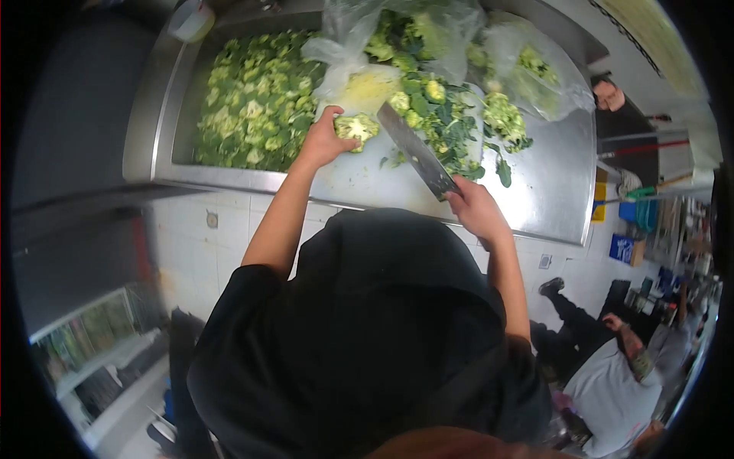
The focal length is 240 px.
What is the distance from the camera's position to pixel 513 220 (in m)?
0.54

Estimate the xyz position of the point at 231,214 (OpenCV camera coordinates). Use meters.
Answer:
(-0.933, -0.049, 1.383)

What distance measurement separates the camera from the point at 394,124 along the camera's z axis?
382mm

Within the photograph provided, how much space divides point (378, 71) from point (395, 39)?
0.369 feet

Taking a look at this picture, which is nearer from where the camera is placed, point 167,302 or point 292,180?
point 292,180

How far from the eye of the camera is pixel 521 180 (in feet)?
1.71

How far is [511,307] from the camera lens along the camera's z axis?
0.32 metres

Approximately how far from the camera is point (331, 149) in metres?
0.41

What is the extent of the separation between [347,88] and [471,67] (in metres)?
0.32

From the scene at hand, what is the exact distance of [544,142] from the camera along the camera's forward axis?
19.55 inches

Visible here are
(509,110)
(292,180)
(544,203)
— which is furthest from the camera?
(544,203)

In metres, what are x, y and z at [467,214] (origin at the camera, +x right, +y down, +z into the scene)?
(0.150, -0.011, 0.344)

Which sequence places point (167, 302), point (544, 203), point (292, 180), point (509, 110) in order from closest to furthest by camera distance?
point (292, 180) → point (509, 110) → point (544, 203) → point (167, 302)

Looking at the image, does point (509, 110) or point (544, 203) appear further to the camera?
point (544, 203)

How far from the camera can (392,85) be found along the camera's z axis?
481 millimetres

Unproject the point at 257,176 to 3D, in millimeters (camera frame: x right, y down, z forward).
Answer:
(-285, -115, 539)

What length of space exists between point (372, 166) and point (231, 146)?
483mm

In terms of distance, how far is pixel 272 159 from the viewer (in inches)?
25.32

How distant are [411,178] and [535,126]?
39.6 cm

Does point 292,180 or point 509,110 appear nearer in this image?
point 292,180

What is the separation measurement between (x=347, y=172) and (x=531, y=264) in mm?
1576

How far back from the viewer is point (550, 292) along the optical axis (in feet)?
4.32

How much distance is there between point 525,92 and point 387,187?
43.3cm
